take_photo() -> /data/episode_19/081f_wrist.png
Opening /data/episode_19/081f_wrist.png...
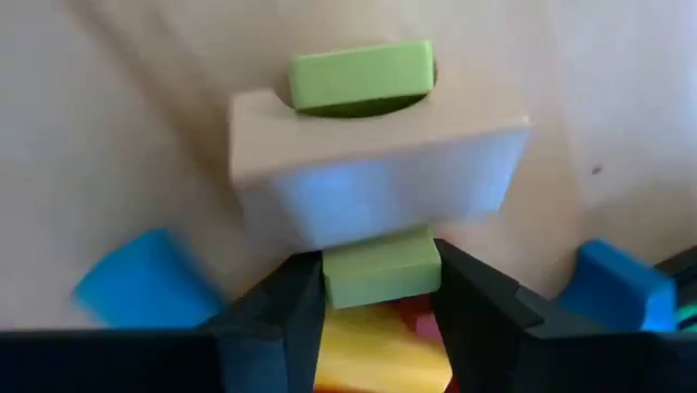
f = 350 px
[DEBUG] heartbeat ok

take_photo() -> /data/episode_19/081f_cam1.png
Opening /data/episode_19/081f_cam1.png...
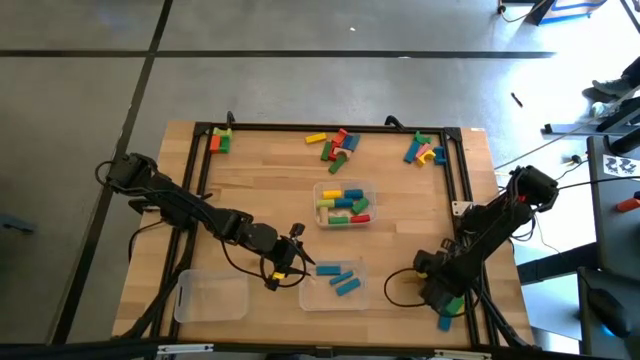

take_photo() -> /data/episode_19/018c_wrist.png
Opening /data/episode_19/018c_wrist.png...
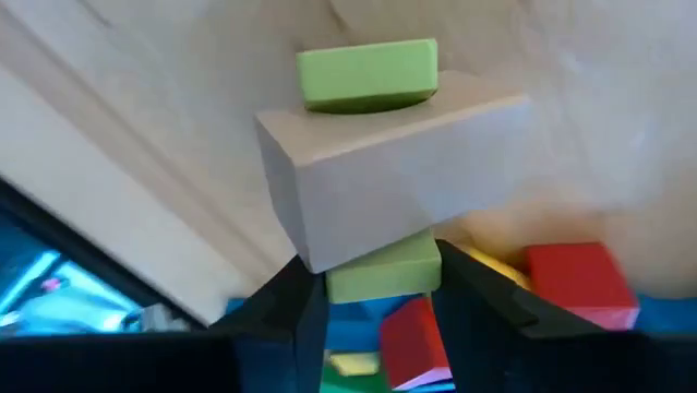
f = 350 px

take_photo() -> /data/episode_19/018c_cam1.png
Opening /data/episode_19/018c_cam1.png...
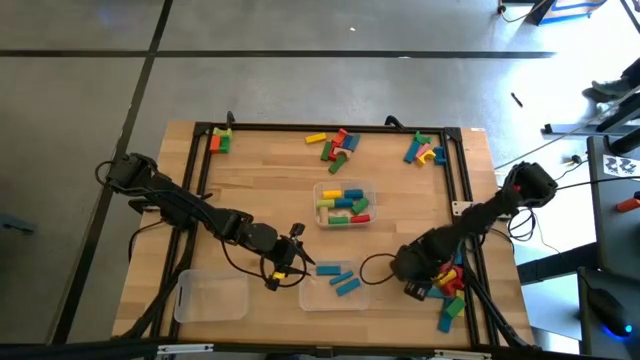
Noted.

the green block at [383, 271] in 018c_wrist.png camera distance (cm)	8.7
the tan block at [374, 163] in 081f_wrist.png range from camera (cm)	7.1
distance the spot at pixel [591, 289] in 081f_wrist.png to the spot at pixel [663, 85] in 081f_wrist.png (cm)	7.5
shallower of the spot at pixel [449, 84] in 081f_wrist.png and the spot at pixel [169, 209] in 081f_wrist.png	spot at pixel [449, 84] in 081f_wrist.png
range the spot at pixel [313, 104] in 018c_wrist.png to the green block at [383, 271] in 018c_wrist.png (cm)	4.3
